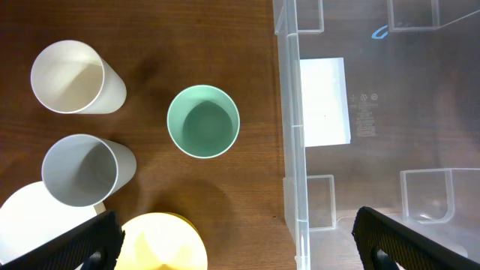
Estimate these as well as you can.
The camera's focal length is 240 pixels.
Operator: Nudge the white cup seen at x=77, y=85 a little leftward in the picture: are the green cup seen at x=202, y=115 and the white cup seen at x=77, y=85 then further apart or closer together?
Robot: further apart
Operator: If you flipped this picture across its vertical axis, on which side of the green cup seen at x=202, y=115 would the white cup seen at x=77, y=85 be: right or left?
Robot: right
